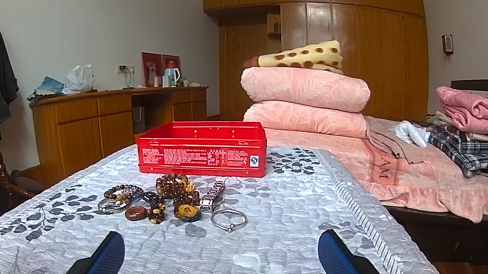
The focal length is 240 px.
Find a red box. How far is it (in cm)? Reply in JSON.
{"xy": [224, 148], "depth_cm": 41.8}
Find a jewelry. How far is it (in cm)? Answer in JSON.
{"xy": [231, 228], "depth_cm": 27.1}
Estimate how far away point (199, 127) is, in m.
0.638
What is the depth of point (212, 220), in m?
0.288
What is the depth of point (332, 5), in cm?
270.3
